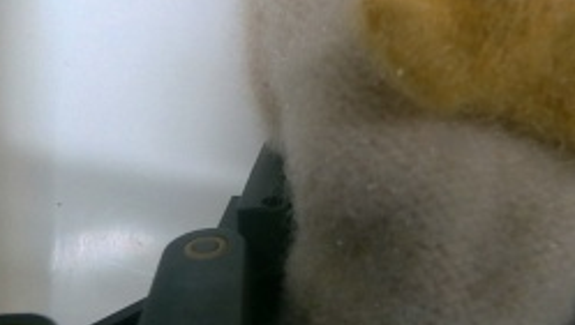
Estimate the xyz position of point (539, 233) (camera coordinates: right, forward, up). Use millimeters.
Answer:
(32, 59, -9)

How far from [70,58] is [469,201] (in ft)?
0.32

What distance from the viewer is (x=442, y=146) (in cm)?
6.2

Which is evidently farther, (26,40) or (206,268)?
(26,40)

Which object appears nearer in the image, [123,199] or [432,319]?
[432,319]

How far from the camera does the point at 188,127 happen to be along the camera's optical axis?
126mm

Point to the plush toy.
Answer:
(557, 51)

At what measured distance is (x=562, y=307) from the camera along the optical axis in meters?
0.06

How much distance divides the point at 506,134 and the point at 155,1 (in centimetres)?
8.9

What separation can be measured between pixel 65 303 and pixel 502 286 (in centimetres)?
10.7

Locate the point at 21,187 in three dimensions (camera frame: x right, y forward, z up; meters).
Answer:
(-0.060, 0.123, -0.006)

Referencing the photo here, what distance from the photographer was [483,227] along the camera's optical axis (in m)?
0.06

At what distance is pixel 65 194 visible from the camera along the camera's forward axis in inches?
4.90

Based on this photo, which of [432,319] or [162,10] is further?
[162,10]

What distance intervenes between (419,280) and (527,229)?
15 mm

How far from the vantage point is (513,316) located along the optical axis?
0.06m

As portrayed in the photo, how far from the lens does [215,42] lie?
123mm

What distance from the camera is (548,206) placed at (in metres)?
0.06
